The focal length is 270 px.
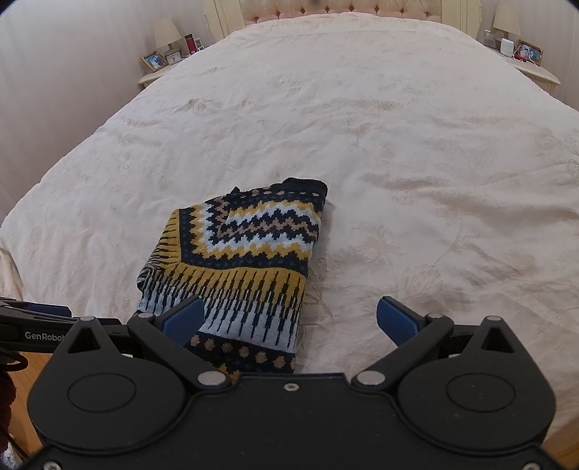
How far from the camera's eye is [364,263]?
1.022ft

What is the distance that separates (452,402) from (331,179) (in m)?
0.381

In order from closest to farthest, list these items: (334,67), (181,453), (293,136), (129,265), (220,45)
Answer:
(181,453), (129,265), (293,136), (334,67), (220,45)

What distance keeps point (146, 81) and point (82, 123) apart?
1.584 feet

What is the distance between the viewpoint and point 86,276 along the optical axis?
1.267ft

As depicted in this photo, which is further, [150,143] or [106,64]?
[106,64]

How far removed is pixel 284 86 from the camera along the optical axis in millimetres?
633

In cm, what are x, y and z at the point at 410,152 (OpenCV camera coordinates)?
(20.4, -15.5, 40.9)

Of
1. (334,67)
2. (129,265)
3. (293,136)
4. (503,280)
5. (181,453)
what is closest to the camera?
(181,453)

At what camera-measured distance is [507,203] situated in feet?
0.987

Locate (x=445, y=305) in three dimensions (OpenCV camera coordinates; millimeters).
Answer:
(176, 73, 264)

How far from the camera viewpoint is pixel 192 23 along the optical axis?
1.212 meters

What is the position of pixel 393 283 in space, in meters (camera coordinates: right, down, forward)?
(0.117, 0.048, 0.293)

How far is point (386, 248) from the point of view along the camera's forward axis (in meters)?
0.319

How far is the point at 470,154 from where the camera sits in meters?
0.375

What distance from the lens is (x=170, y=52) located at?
51.24 inches

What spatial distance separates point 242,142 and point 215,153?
58 millimetres

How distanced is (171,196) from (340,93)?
0.454 m

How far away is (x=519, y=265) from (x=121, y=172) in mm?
770

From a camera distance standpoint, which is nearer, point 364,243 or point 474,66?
point 364,243

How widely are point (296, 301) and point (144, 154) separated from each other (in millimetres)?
534

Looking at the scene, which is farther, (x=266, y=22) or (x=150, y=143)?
(x=266, y=22)

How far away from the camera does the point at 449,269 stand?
0.940 feet
